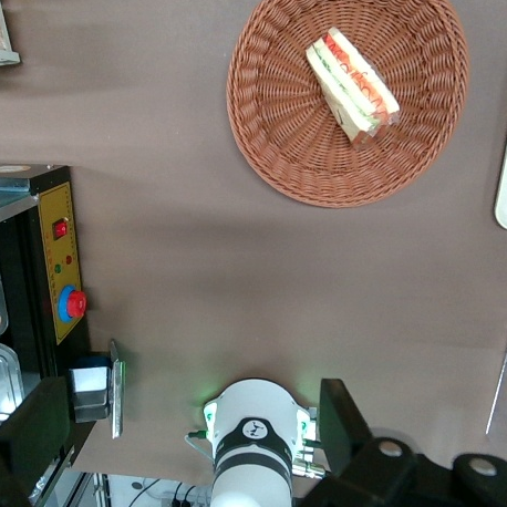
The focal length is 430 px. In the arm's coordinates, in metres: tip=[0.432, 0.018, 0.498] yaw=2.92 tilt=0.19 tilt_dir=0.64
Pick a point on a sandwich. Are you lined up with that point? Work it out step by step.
Sandwich: at (353, 84)
Going straight down, the gripper lands at: (260, 179)
Gap right in the picture ~ 0.110 m
Gap up in the picture ~ 0.125 m
Picture right, in the arm's axes = (cos(yaw), sin(yaw)) = (cos(2.92), sin(2.92)) = (-0.976, 0.220)
Picture up, in the arm's axes = (-sin(yaw), cos(yaw)) = (-0.220, -0.976)
Move = gap right * picture right + gap up * picture up = 0.110 * (-0.976, 0.220) + 0.125 * (-0.220, -0.976) = (-0.135, -0.098) m
New position = tip + move = (0.432, 0.018) + (-0.135, -0.098) = (0.297, -0.080) m
Distance to move = sqrt((-0.135)**2 + (-0.098)**2) = 0.167 m
Lined up (within 0.02 m)? 0.167 >= 0.02, so no
